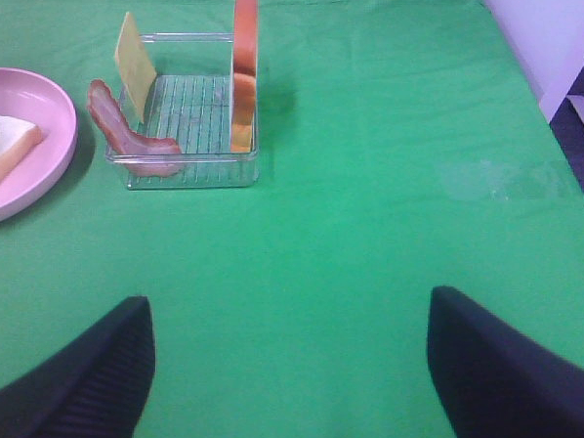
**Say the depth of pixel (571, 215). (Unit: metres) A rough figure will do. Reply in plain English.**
The camera is separated from pixel (571, 215) by 0.45 m.

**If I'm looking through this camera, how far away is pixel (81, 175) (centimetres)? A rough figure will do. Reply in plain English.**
The range from the camera to pixel (81, 175) is 46 cm.

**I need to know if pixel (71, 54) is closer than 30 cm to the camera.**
No

